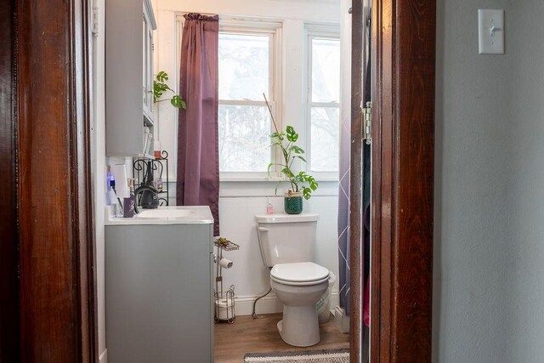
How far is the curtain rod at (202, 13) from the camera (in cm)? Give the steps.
Opposite edges: (175, 14), (217, 14)
Physical size ~ 30.2 cm
Apparent size = 217 - 175 = 42 px
Focal length ~ 350 px
Distance = focal length * physical size / apparent size = 350 * 30.2 / 42 = 251.7 cm
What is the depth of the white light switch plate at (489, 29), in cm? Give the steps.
Opposite edges: (491, 9), (491, 54)
Physical size ~ 10.3 cm
Apparent size = 54 - 9 = 45 px
Distance = focal length * physical size / apparent size = 350 * 10.3 / 45 = 80.1 cm
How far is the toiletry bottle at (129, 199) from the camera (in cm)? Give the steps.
Opposite edges: (128, 180), (128, 217)
Physical size ~ 18.9 cm
Apparent size = 217 - 180 = 37 px
Distance = focal length * physical size / apparent size = 350 * 18.9 / 37 = 178.8 cm
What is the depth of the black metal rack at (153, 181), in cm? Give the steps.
Opposite edges: (162, 150), (163, 205)
Physical size ~ 39.1 cm
Apparent size = sqrt((163 - 162)**2 + (205 - 150)**2) = 55 px
Distance = focal length * physical size / apparent size = 350 * 39.1 / 55 = 248.8 cm
